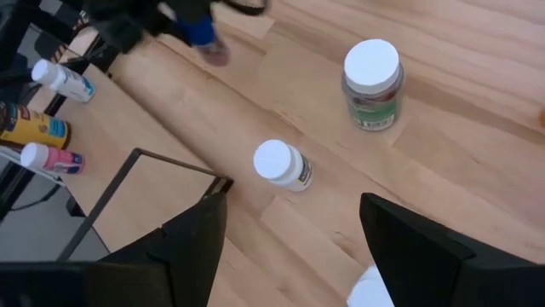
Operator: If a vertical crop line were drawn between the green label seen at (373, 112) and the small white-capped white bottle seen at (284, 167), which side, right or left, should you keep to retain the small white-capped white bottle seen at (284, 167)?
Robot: Left.
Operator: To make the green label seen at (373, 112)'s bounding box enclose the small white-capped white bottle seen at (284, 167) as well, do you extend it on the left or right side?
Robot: Left.
